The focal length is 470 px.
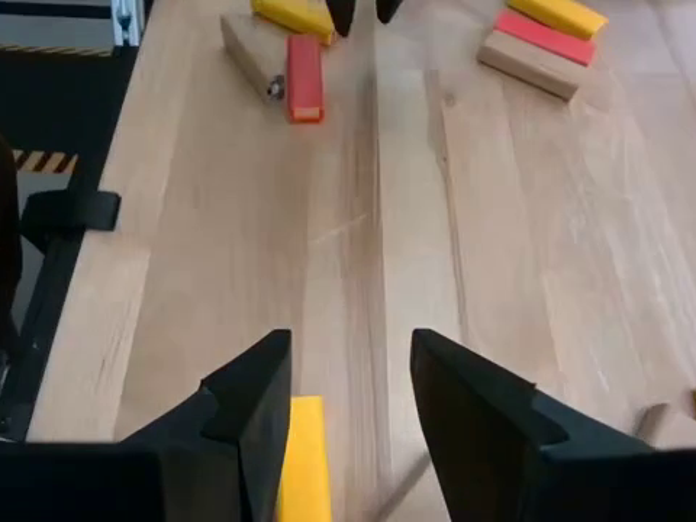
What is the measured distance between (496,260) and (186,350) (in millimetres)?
188

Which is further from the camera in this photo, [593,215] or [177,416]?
[593,215]

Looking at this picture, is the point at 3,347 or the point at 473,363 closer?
the point at 473,363

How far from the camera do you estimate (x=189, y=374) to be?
9.55 inches

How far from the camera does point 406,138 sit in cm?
32.8

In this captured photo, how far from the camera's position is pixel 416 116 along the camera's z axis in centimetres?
33.8

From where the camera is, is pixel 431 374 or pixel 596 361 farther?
pixel 596 361

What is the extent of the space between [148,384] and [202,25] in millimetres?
286

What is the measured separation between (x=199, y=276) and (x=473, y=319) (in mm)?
160

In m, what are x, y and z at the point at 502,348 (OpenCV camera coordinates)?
(0.084, 0.048, 0.264)

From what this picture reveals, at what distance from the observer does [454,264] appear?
0.938 feet

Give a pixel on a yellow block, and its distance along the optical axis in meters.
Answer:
[306,464], 0.215 meters

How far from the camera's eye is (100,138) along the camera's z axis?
0.31m

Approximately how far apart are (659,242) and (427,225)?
0.14 m

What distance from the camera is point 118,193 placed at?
290 millimetres

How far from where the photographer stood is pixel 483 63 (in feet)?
1.21

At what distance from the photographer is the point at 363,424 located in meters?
0.24

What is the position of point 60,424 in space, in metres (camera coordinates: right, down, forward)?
(-0.146, 0.083, 0.225)
